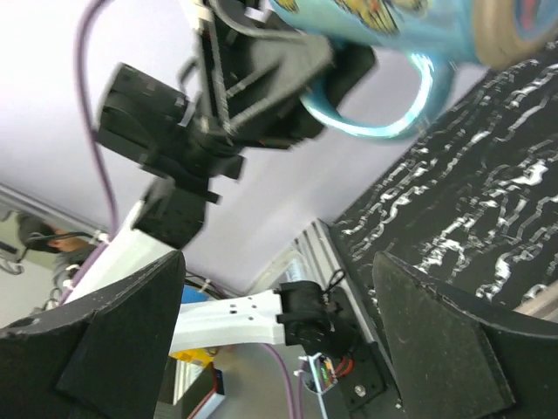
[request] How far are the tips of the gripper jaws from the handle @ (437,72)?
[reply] approximately 0.098 m
